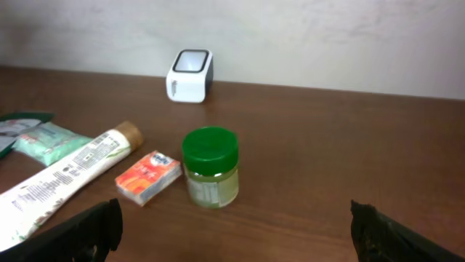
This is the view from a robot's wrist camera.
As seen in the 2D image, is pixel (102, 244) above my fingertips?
No.
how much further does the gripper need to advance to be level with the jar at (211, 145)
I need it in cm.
Something like 16.6 cm.
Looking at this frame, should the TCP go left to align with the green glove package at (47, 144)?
yes
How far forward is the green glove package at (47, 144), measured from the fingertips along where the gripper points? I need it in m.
0.254 m forward.
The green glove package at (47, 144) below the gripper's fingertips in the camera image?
No.
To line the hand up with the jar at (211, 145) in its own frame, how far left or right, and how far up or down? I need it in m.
The alignment correction needed for the jar at (211, 145) in the gripper's frame is 0.023 m to the left and 0.057 m down.
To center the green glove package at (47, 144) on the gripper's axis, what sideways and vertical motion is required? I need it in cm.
It's 29.2 cm to the left and 10.3 cm down in the gripper's frame.
